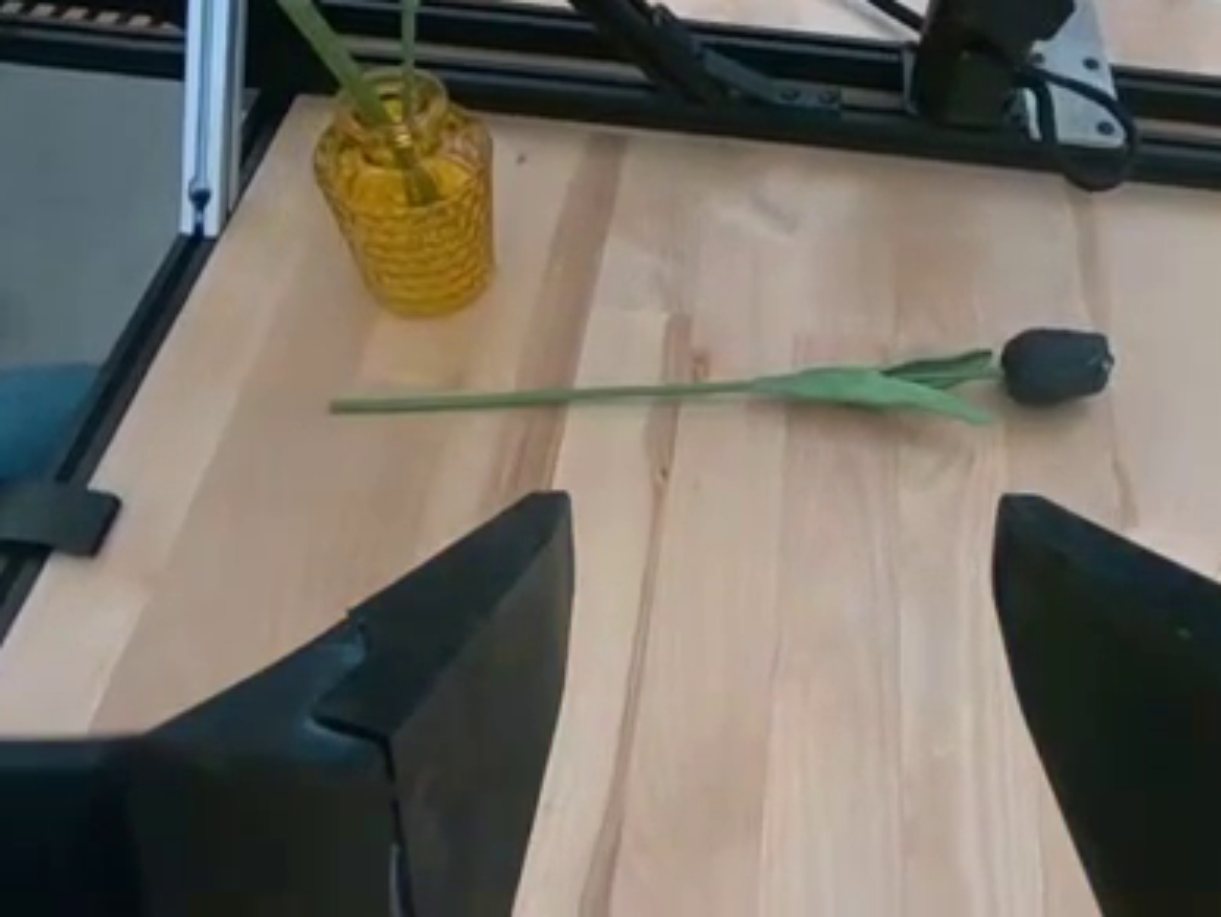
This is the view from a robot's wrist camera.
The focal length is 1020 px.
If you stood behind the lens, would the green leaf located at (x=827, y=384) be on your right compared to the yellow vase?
yes
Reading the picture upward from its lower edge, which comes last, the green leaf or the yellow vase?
the yellow vase
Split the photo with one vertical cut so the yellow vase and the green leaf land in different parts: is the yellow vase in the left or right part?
left
